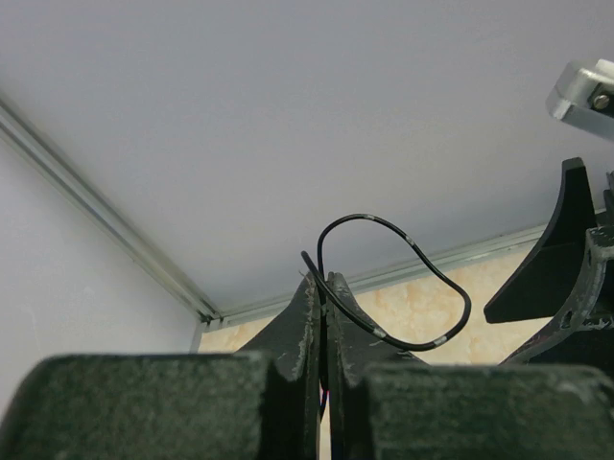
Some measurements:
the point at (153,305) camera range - 72.0 centimeters
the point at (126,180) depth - 62.5 centimeters
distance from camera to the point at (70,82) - 52.7 centimeters
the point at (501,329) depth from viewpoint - 51.2 centimeters
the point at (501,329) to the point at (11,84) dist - 69.0 centimeters
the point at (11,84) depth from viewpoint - 53.3 centimeters
